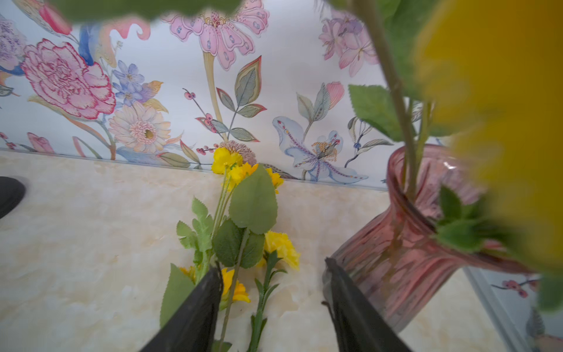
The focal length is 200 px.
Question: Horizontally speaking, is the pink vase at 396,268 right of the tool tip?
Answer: yes

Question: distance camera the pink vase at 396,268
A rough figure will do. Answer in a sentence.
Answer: The camera is 0.18 m from the pink vase at 396,268.

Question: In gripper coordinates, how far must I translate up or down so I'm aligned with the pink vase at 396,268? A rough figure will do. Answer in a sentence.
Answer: The gripper's vertical error to the pink vase at 396,268, expressed in its own frame, is 0.07 m down.

